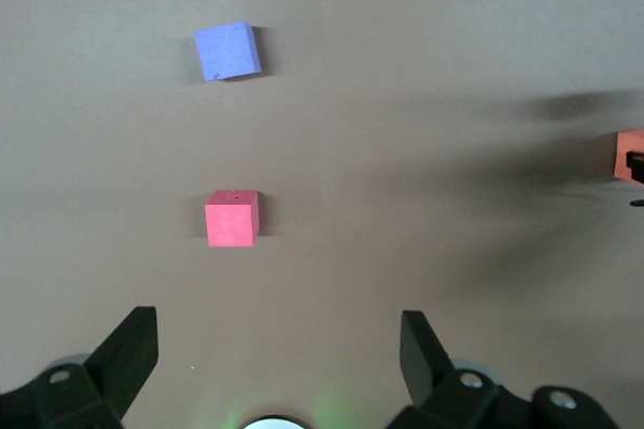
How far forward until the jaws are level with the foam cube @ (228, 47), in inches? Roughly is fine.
13

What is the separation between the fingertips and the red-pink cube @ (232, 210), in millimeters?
381

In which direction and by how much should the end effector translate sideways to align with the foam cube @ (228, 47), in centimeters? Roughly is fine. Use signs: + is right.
-8

